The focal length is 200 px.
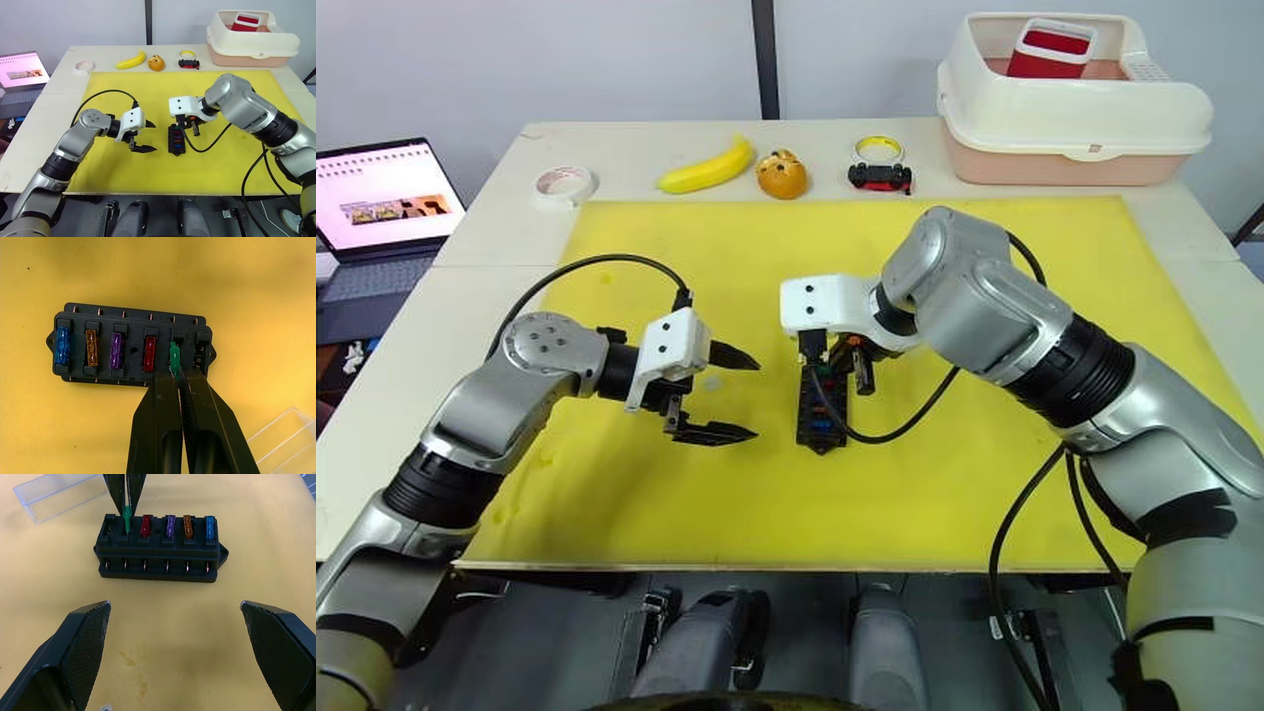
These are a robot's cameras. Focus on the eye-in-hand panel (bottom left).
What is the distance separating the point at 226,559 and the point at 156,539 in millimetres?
60

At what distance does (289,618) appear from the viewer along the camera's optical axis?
7.1 centimetres

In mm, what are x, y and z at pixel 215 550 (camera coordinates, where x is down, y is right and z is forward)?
(-28, 41, 136)

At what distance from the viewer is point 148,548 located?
14.1 cm

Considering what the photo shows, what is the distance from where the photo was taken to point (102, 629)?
0.090 m

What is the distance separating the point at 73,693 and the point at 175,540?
0.116m

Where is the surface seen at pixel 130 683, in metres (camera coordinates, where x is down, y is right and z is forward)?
(0.058, -0.018, 0.122)

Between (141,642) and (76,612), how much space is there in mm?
67

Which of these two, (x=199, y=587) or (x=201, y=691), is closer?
(x=201, y=691)

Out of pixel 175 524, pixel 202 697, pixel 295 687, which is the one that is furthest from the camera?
pixel 175 524

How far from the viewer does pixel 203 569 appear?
0.149 metres

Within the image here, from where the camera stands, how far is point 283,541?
168 millimetres

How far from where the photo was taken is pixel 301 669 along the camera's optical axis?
0.060 m

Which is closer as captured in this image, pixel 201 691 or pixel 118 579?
pixel 201 691

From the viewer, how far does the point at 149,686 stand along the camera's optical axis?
4.71 inches

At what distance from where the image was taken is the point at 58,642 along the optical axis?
0.061 meters

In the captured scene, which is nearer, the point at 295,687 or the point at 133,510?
the point at 295,687

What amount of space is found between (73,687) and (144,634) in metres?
0.077

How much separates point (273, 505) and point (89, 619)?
0.210 metres

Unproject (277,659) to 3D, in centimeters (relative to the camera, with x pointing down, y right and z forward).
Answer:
(2.5, 4.4, 7.1)

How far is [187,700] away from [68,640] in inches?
3.35

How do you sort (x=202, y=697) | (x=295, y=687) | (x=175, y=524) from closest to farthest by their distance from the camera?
1. (x=295, y=687)
2. (x=202, y=697)
3. (x=175, y=524)

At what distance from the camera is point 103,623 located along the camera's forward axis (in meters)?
0.092
